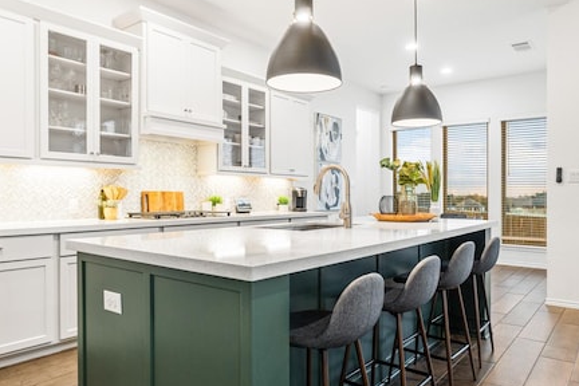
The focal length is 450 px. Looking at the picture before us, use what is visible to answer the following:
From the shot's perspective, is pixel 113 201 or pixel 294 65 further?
pixel 113 201

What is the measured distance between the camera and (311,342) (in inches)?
63.0

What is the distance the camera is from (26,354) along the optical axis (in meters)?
3.04

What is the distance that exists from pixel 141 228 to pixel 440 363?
2.45 m

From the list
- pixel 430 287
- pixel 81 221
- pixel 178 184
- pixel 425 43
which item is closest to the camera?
pixel 430 287

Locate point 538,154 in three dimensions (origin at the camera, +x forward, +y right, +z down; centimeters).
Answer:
(690, 388, -60)

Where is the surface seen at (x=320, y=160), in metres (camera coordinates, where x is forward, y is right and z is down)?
(6.90, 0.49, -0.51)

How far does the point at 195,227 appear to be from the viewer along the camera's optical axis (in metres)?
4.12

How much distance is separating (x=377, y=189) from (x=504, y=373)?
580 centimetres

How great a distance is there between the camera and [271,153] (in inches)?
218

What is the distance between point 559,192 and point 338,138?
139 inches

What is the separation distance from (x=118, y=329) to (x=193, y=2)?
3734 mm

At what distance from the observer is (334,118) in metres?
7.15

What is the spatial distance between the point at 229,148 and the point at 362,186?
363cm

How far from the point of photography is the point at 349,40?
18.5 ft

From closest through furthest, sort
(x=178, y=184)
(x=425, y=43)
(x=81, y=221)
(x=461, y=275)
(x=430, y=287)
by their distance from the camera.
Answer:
(x=430, y=287) → (x=461, y=275) → (x=81, y=221) → (x=178, y=184) → (x=425, y=43)

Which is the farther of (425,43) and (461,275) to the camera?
(425,43)

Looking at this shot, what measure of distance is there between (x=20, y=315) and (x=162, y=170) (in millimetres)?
2002

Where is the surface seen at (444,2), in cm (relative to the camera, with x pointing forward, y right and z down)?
(447, 156, -192)

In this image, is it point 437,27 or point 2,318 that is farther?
point 437,27

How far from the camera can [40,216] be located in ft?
12.1

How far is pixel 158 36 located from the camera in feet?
13.5

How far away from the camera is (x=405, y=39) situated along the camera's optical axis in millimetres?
5602
